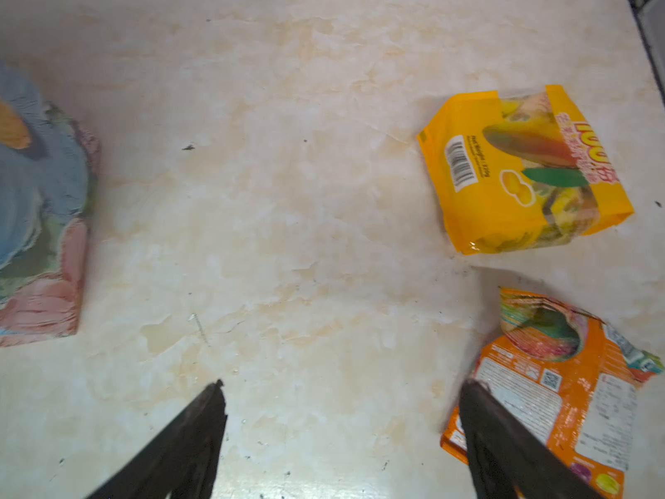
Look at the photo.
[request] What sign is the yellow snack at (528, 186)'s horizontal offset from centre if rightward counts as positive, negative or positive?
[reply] Positive.
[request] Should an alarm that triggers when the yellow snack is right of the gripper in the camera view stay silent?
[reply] No.
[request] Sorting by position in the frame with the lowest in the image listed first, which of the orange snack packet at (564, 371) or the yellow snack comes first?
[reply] The orange snack packet.
